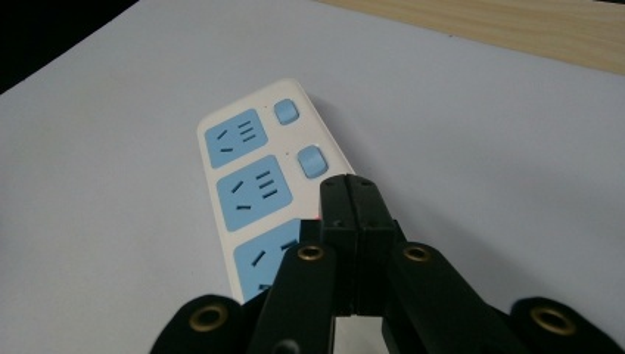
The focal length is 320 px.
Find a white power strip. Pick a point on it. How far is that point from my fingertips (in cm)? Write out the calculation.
Where the fingertips would meet: at (337, 195), depth ≈ 11.2 cm
White power strip: at (271, 152), depth ≈ 17.1 cm
Ahead = object depth − fingertip depth = 17.1 − 11.2 = 5.9 cm
Right of the fingertips ≈ -3.0 cm
Down from the fingertips ≈ -1.9 cm
Distance = √(ahead² + right² + down²) = √(5.9² + (-3.0)² + (-1.9)²) = 6.9 cm
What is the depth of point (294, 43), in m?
0.274
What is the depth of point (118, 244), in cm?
20.3
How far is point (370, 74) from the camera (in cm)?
22.7
